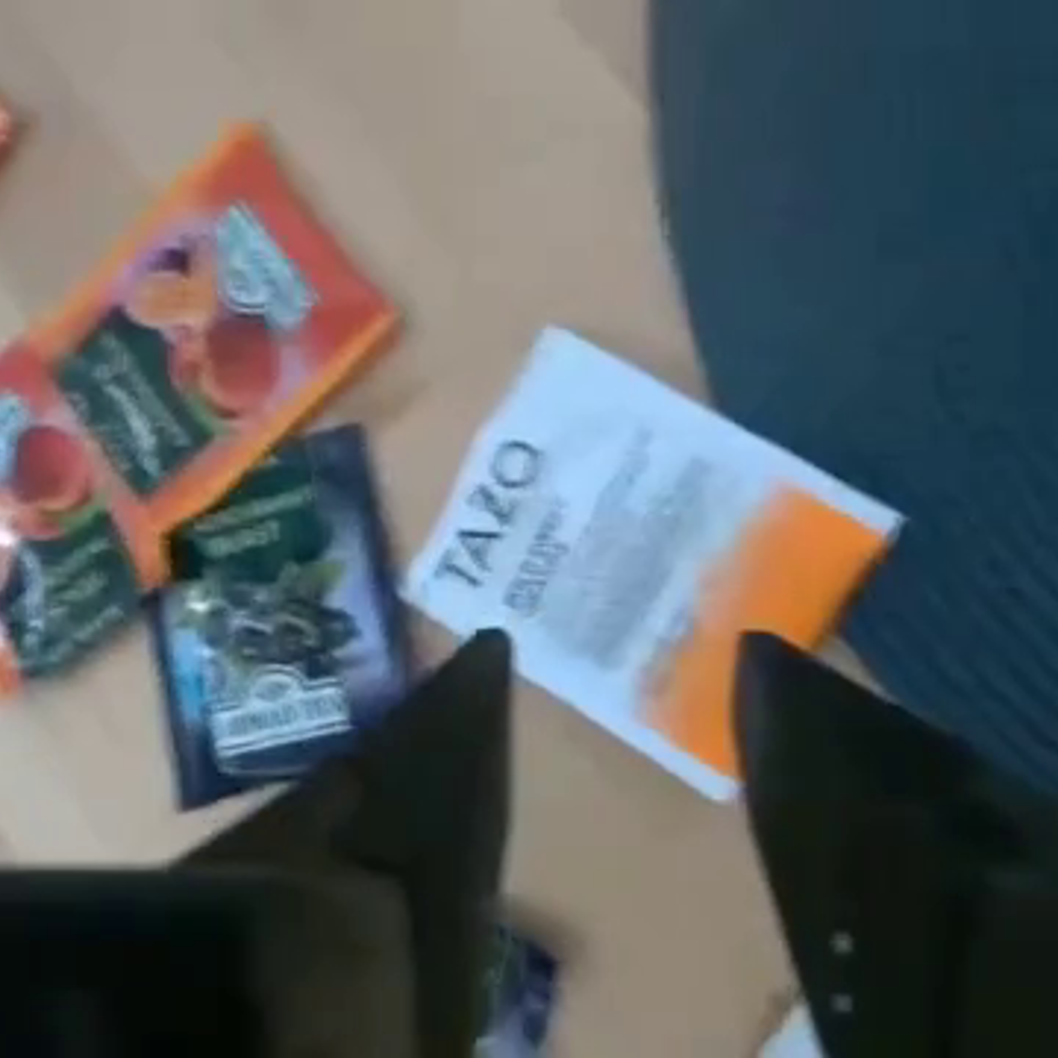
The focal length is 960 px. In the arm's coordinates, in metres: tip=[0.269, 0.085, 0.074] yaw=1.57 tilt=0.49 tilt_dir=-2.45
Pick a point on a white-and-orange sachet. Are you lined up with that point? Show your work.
White-and-orange sachet: pixel (636, 592)
Spot straight below the gripper: (734, 622)
Gap right in the image: about -0.019 m
Gap up in the image: about 0.006 m
Image right, in the arm's axes = (cos(yaw), sin(yaw)) = (cos(1.57), sin(1.57)) = (0.001, 1.000)
Image up, in the arm's axes = (-sin(yaw), cos(yaw)) = (-1.000, 0.001)
Move = gap right * image right + gap up * image up = -0.019 * (0.001, 1.000) + 0.006 * (-1.000, 0.001) = (-0.006, -0.019) m
New position = tip + move = (0.269, 0.085) + (-0.006, -0.019) = (0.263, 0.066) m
Distance to move = sqrt((-0.006)^2 + (-0.019)^2) = 0.01992 m
Lined up (within 0.02 m)? 0.01992 < 0.02, so yes
